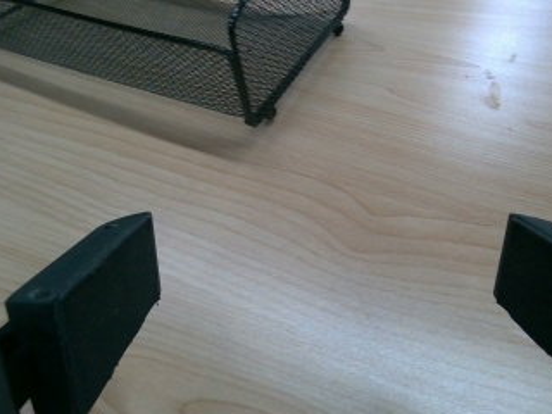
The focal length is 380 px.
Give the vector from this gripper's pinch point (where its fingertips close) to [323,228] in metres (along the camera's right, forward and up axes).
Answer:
(0.011, 0.085, -0.005)

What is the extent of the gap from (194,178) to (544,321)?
0.189 m

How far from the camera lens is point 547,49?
0.914 ft

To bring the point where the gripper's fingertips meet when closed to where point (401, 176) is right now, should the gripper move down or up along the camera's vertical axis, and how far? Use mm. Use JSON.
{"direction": "up", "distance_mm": 24}

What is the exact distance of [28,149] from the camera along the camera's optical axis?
256mm

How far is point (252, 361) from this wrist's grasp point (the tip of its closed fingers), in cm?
7.9

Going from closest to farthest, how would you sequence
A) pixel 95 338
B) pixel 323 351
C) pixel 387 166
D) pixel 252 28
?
pixel 95 338
pixel 323 351
pixel 387 166
pixel 252 28

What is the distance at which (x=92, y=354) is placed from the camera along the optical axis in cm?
6.9

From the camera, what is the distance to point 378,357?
0.155m

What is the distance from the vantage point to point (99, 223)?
21.3 cm

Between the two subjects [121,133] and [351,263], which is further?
[121,133]

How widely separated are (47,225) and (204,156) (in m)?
0.096

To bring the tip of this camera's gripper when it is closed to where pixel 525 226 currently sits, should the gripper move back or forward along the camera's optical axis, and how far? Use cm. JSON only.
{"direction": "back", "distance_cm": 3.2}

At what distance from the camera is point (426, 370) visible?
15.1 cm

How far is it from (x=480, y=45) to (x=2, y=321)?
35.9 cm

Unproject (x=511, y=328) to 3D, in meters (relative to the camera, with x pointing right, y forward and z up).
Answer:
(0.102, 0.157, -0.053)

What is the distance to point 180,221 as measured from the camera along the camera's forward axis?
20.8 cm

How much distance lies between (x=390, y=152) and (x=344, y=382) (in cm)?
13.6

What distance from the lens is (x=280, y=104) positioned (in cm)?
26.2

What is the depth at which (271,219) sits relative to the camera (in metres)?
0.203

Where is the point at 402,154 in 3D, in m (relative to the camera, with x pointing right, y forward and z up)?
(0.077, 0.224, 0.032)

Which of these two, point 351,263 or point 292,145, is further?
point 292,145

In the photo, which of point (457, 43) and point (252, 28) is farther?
point (252, 28)

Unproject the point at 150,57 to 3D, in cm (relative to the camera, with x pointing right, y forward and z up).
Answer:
(-7.4, 22.4, 8.8)

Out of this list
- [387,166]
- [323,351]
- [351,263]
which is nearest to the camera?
[323,351]

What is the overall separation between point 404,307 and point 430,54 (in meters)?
0.212

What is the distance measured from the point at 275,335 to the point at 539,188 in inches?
6.48
